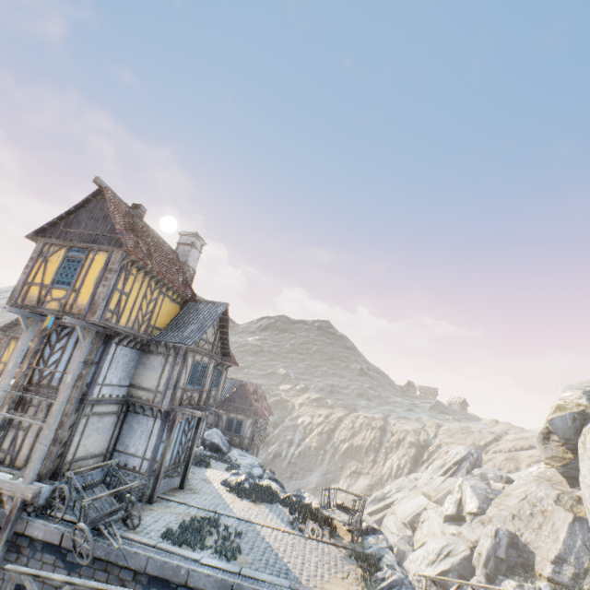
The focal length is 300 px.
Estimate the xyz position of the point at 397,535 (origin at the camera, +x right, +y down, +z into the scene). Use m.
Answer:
(11.63, 27.17, 33.38)

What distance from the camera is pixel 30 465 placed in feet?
34.6

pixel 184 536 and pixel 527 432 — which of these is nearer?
pixel 184 536

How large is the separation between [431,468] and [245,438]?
3033cm

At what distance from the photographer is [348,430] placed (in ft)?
196

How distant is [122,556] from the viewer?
9.55 meters

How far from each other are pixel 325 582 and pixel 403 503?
34.3m

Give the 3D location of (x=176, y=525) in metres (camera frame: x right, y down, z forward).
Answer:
(-4.76, 9.23, 11.84)

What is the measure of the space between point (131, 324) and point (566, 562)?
1302 inches

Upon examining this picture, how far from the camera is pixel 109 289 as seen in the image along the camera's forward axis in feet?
38.5

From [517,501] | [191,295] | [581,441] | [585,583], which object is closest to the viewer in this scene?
[191,295]

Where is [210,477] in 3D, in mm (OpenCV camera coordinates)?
(-5245, 11322, 18344)

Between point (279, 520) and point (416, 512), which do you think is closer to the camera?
point (279, 520)

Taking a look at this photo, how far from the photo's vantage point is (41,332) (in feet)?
42.5

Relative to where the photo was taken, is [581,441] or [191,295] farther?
[581,441]

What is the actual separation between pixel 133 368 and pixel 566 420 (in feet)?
117

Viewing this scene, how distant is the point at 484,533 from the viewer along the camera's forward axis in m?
25.4

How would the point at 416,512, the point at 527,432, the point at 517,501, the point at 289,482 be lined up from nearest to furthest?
the point at 517,501
the point at 416,512
the point at 289,482
the point at 527,432

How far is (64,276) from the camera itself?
1200 cm

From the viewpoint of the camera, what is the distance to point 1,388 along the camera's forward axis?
458 inches

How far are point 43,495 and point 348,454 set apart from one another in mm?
50564

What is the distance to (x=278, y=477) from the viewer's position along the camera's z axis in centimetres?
4581

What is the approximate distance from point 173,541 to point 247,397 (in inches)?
746
